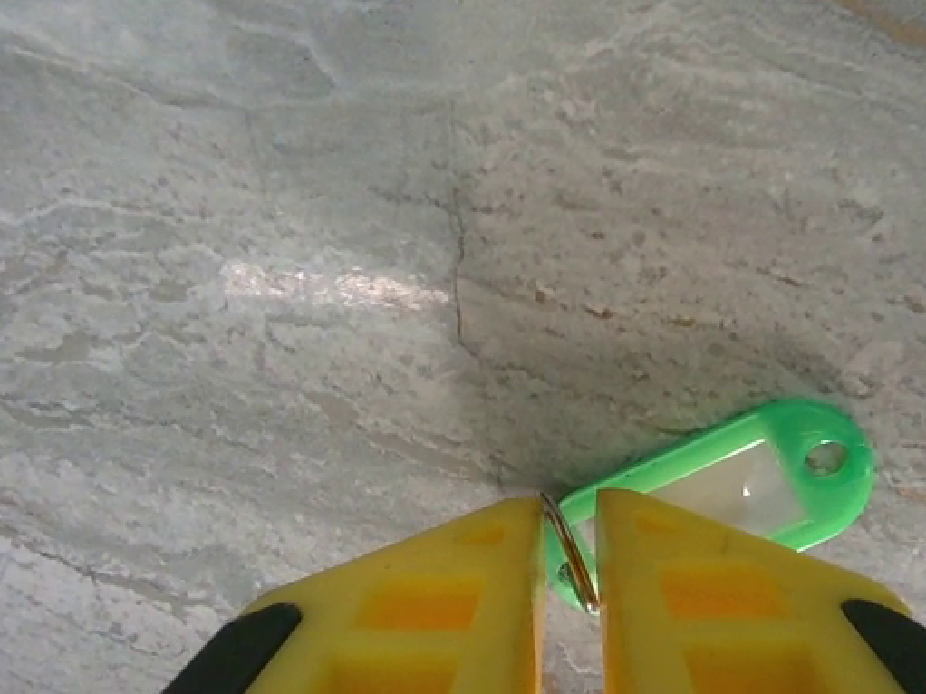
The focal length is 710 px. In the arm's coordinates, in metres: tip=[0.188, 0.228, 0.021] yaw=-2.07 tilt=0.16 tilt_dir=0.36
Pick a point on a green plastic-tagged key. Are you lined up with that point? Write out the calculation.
Green plastic-tagged key: at (781, 472)
Where the gripper would land: (579, 483)
Gap right in the picture ≈ 0.028 m
Gap up in the picture ≈ 0.004 m
Picture right, in the arm's axes = (cos(yaw), sin(yaw)) = (cos(-2.07), sin(-2.07)) = (-0.479, -0.878)
Picture up, in the arm's axes = (-sin(yaw), cos(yaw)) = (0.878, -0.479)
Move = gap right · picture right + gap up · picture up = 0.028 · (-0.479, -0.878) + 0.004 · (0.878, -0.479) = (-0.010, -0.027) m
New position = tip + move = (0.188, 0.228) + (-0.010, -0.027) = (0.178, 0.201) m
Distance to move = √((-0.010)² + (-0.027)²) = 0.029 m
Lined up (within 0.02 m)? 0.029 ≥ 0.02, so no
